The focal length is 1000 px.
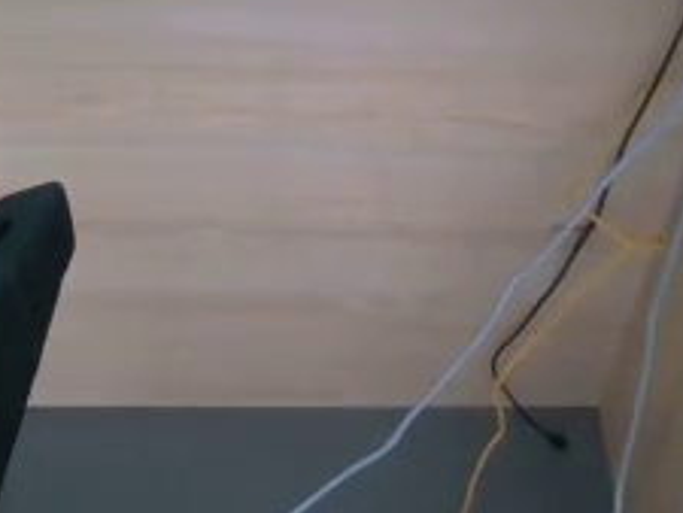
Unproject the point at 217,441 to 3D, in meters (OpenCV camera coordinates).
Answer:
(-0.154, 0.236, 1.296)

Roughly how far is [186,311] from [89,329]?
0.400 feet

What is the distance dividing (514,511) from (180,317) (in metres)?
0.467

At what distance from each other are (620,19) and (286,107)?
32.1cm

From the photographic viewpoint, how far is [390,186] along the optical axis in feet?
3.447

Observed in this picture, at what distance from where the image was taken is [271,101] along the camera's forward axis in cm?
97.3

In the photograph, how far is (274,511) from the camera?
1234 millimetres

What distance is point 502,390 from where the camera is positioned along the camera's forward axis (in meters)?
1.296

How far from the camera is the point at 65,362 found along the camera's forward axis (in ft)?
4.149

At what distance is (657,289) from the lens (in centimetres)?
110.2

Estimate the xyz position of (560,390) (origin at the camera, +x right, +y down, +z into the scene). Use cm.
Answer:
(28.5, 17.4, 129.8)

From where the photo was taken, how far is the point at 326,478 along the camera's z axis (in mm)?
1262

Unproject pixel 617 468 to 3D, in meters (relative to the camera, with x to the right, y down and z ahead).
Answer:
(0.342, 0.262, 1.230)

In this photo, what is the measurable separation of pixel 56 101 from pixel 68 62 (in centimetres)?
4.9

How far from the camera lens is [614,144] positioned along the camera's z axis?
3.304 ft

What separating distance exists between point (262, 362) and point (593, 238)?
43.4cm

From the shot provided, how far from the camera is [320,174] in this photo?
1041 mm

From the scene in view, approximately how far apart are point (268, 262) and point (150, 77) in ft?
0.880
